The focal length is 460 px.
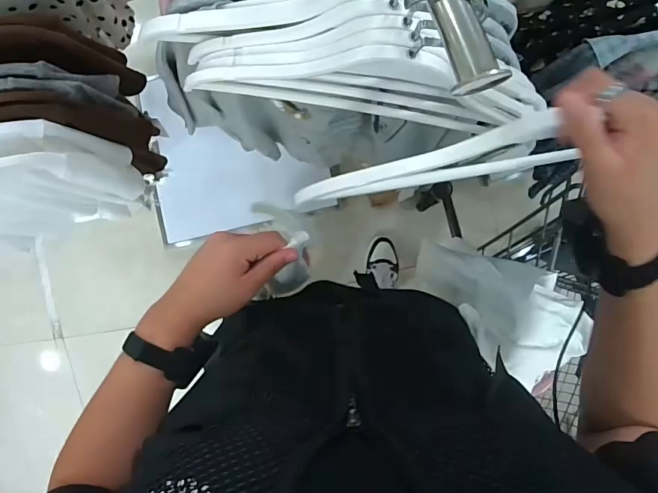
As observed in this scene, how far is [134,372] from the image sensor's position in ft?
1.331

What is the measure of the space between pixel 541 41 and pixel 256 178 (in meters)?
0.882

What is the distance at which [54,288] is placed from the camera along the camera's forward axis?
4.627ft

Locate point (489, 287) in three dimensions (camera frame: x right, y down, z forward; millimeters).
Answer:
(259, 69, 704)

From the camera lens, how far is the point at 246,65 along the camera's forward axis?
0.382 meters

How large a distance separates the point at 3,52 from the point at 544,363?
88.0 centimetres

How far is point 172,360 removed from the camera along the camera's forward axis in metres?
0.434

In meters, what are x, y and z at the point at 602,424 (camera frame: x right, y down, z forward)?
(0.260, 0.169, 0.348)

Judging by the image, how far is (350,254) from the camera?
1.456 m

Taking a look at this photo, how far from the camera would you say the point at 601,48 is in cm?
46.3

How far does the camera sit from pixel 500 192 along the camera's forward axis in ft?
5.162

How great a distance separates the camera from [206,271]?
424 millimetres

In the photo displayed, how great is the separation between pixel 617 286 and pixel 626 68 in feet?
1.043

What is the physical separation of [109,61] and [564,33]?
2.091ft

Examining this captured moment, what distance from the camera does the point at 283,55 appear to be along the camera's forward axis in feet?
1.206

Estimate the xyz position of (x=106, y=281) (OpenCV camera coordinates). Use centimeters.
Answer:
(-79.0, 14.1, 151.3)
